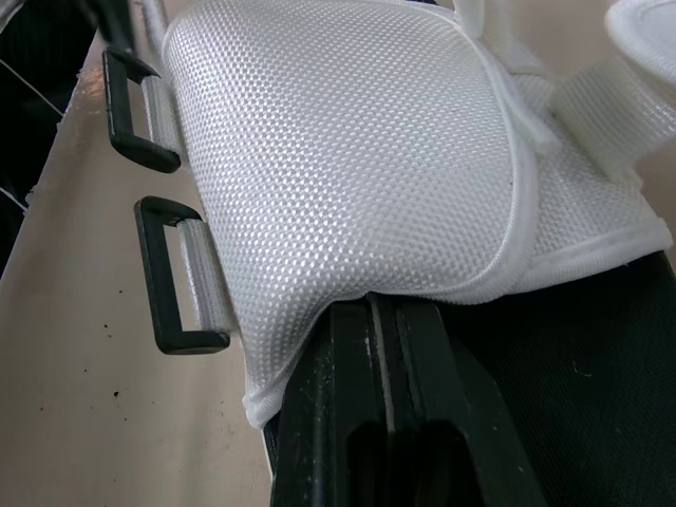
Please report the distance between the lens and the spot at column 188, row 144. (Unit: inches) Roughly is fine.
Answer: 4 inches
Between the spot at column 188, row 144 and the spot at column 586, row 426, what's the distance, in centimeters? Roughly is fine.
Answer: 11 centimeters
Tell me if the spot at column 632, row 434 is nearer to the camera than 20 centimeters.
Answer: Yep
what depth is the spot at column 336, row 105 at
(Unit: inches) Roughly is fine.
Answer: 4 inches
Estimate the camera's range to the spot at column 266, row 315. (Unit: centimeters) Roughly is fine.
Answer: 8 centimeters
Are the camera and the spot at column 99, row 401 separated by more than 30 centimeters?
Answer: Nope
